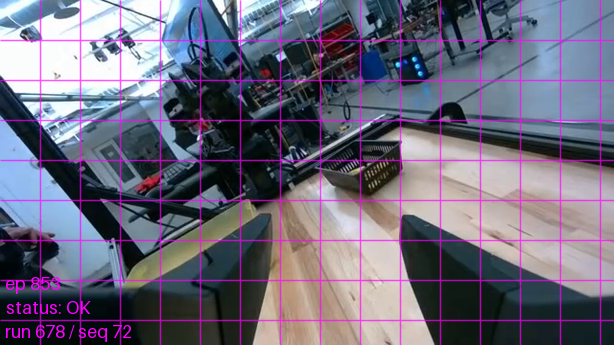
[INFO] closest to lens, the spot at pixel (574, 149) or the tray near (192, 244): the spot at pixel (574, 149)
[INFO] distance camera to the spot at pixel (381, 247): 397 millimeters
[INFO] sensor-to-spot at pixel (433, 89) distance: 4084 millimeters
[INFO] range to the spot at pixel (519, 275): 64 millimeters
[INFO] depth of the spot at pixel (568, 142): 378 millimeters
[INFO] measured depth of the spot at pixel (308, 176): 775 millimeters
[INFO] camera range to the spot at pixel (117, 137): 4864 millimeters
